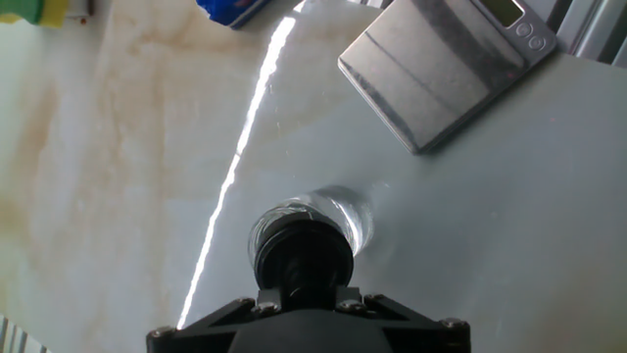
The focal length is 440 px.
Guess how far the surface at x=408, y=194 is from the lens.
36.4 centimetres
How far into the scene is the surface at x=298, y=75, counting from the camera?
39.5 centimetres
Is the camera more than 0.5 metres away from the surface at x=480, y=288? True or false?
false
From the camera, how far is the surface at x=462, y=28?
32.2 centimetres
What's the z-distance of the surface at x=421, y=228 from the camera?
36.2 centimetres
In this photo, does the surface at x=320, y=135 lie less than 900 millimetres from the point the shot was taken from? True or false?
true
